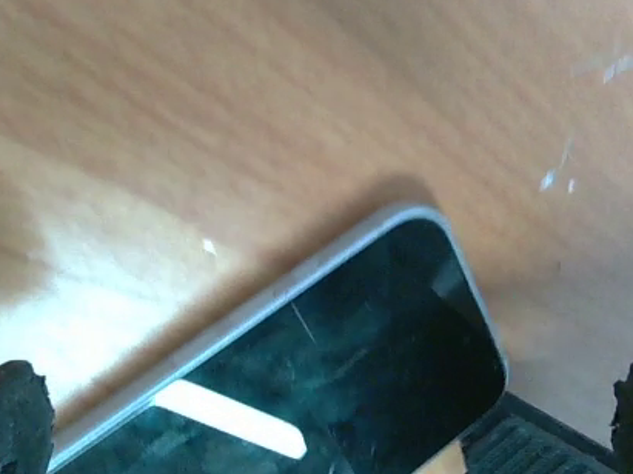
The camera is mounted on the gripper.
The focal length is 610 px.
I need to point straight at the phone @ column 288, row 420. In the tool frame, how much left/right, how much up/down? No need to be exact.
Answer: 1 cm to the left, 4 cm down.
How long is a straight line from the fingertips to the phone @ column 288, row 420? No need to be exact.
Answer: 5 cm.
